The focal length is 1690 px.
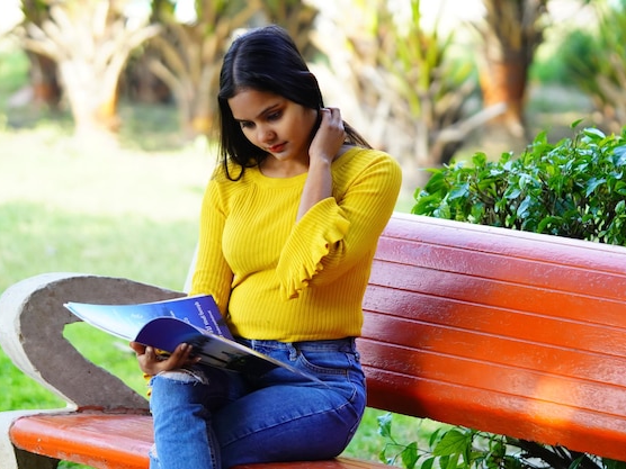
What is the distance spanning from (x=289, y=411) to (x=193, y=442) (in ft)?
0.84

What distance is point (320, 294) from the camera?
4035 mm

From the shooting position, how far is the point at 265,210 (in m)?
4.21

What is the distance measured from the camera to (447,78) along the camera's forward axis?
14.9 m

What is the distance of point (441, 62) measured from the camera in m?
14.7

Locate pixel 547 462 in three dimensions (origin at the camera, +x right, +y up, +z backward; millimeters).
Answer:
(640, -623, -4602)

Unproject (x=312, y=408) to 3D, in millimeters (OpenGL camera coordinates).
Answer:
(-1, -395, -3819)

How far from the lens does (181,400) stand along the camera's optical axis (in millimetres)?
3789

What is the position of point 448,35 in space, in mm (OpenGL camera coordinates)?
(1155, 1696, -14355)

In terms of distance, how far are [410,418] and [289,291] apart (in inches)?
126

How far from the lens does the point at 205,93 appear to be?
18330 mm

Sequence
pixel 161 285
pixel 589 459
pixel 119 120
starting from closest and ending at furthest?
1. pixel 589 459
2. pixel 161 285
3. pixel 119 120

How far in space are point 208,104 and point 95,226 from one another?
6.48m

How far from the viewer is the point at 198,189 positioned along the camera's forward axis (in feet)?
48.1

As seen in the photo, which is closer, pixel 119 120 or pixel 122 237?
pixel 122 237

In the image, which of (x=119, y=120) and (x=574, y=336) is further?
(x=119, y=120)

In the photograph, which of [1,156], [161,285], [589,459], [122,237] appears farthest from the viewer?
[1,156]

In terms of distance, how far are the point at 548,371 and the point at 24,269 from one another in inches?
259

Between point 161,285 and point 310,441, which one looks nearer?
point 310,441

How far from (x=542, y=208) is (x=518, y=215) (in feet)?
0.24

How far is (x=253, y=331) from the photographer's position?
4127mm

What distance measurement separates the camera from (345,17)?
581 inches

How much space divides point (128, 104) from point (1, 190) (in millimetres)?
10282
